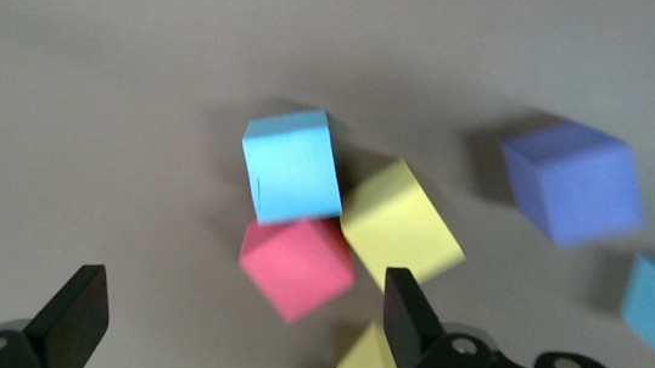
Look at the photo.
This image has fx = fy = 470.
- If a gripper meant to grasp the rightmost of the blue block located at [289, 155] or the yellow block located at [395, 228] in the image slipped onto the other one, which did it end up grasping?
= the blue block
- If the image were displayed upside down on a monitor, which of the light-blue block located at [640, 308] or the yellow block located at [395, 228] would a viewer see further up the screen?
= the light-blue block
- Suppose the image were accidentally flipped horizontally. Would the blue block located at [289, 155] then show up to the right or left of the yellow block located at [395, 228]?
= right
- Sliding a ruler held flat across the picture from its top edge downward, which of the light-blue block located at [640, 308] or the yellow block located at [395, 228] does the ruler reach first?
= the yellow block
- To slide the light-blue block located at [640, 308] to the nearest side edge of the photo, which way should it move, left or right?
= right
